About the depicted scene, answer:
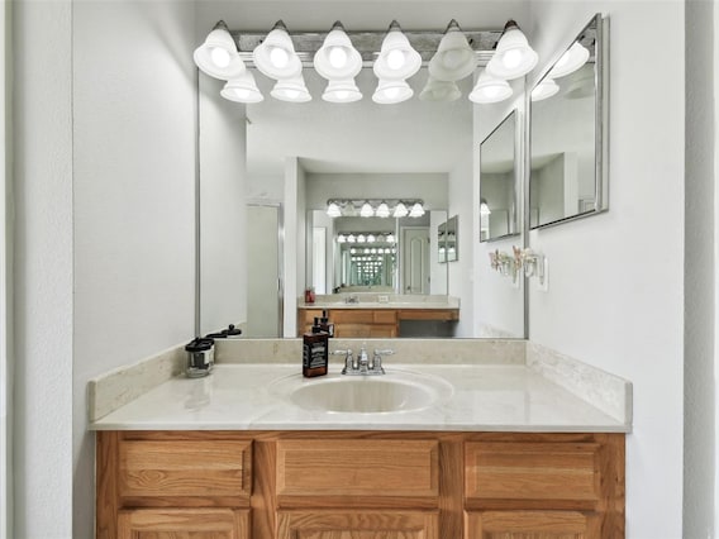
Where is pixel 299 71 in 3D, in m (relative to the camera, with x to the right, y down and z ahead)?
(-0.23, -0.76, 1.43)

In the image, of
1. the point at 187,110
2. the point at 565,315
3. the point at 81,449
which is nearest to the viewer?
the point at 81,449

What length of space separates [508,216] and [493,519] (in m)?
1.06

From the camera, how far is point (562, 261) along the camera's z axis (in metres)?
1.21

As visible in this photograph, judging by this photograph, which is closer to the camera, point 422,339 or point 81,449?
point 81,449

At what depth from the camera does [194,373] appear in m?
1.33

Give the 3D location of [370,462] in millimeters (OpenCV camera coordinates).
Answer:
(27, 485, 935)

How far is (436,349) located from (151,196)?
1.15 meters

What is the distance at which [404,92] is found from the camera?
1.47 metres

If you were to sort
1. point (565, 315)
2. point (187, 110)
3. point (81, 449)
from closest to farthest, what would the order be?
point (81, 449), point (565, 315), point (187, 110)

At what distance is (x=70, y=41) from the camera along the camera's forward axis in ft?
2.92

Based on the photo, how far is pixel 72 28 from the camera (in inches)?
35.1

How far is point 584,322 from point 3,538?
1600 mm

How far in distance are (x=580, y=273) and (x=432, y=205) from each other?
69 cm

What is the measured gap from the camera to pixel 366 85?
155 cm

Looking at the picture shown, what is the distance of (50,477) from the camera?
2.93 ft

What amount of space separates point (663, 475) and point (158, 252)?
4.82ft

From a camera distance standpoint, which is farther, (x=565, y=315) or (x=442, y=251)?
(x=442, y=251)

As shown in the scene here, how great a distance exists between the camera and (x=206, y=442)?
3.10ft

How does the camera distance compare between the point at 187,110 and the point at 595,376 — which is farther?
the point at 187,110

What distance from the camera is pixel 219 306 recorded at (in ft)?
5.15

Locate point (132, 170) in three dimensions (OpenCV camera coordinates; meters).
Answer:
(-0.66, -0.29, 1.09)

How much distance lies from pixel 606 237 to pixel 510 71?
0.76m
